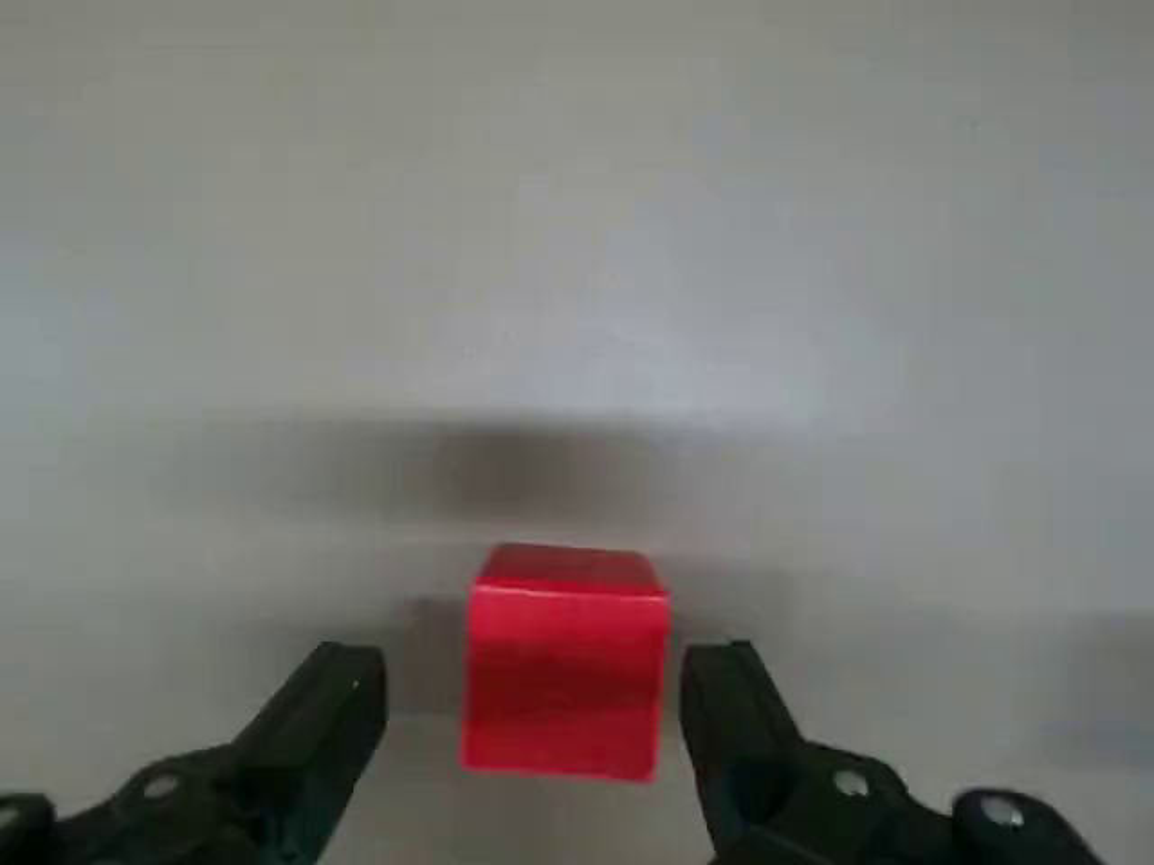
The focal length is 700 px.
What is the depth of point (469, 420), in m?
0.215
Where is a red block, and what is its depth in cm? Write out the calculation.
Pixel: (568, 662)
Opposite edges: (464, 654), (664, 668)
Size in pixels = sqrt((664 - 464)^2 + (668 - 654)^2) = 200 px
Physical size ≈ 4.9 cm
Depth = focal length * physical size / size in pixels = 700 * 4.9 / 200 = 17.2 cm
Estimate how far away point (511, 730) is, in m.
0.171
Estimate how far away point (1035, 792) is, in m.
0.221
